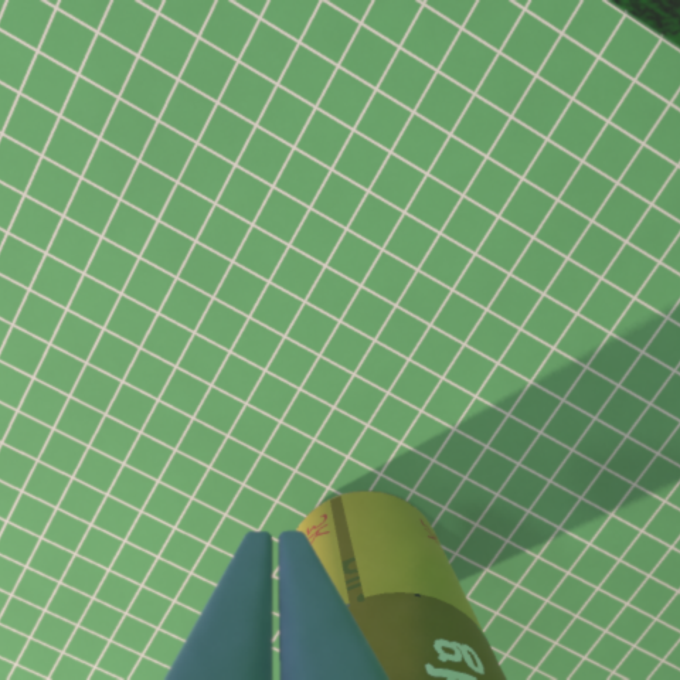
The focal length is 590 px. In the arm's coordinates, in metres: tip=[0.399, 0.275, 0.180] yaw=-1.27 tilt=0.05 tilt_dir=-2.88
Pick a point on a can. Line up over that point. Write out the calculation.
Can: pixel (400, 588)
Going straight down, the gripper lands at: (274, 372)
Offset right in the picture ≈ 0.039 m
Offset up in the picture ≈ -0.052 m
Picture right, in the arm's axes = (cos(yaw), sin(yaw)) = (cos(-1.27), sin(-1.27)) = (0.296, -0.955)
Picture up, in the arm's axes = (-sin(yaw), cos(yaw)) = (0.955, 0.296)
Move = offset right × picture right + offset up × picture up = 0.039 × (0.296, -0.955) + (-0.052) × (0.955, 0.296) = (-0.038, -0.053) m
Target = tip + move = (0.399, 0.275) + (-0.038, -0.053) = (0.361, 0.222) m
Distance to move = √((-0.038)² + (-0.053)²) = 0.065 m
Lined up already (within 0.02 m)? 0.065 ≥ 0.02, so no
